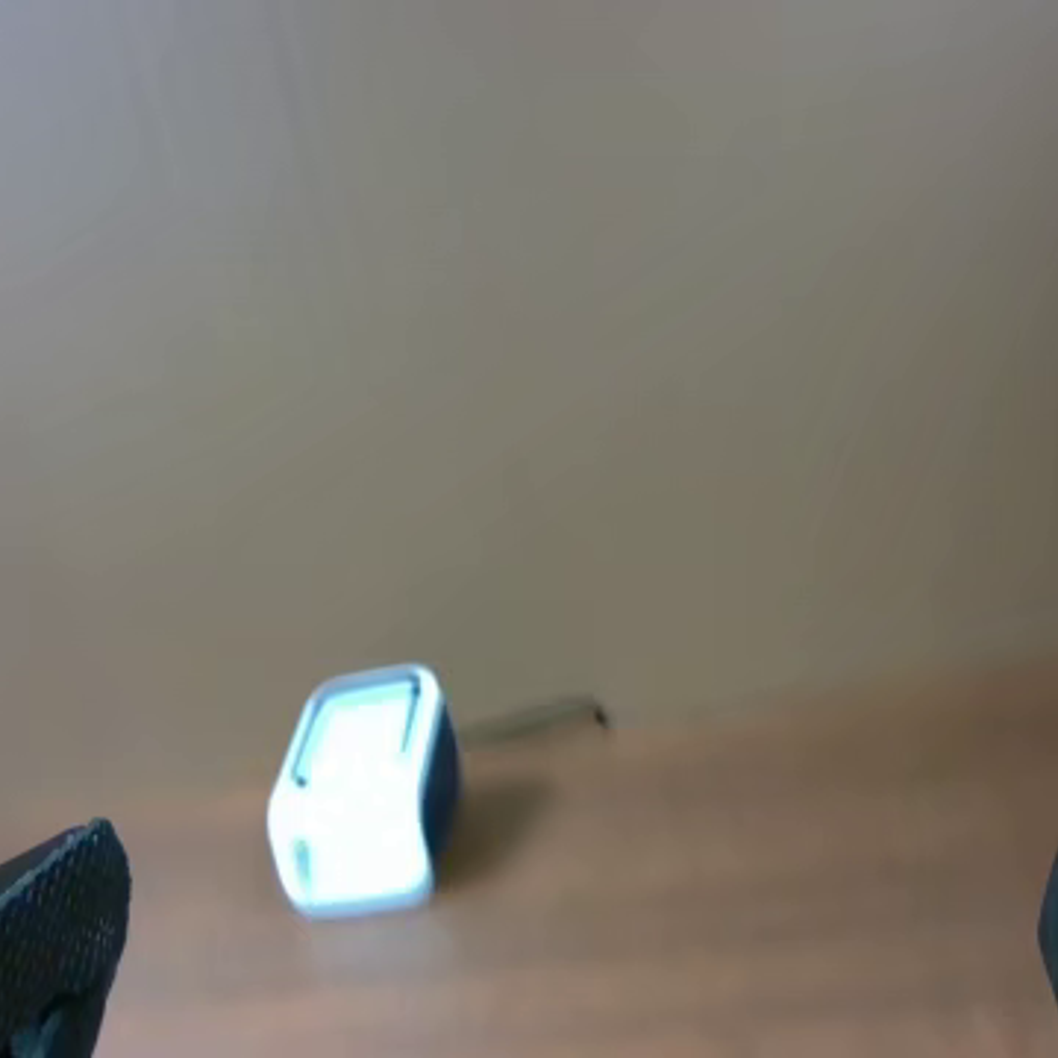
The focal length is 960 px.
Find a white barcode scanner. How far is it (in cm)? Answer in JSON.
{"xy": [362, 806], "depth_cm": 51.6}
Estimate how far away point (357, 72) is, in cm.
56.8
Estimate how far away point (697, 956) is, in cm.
42.7
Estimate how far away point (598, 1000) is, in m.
0.416
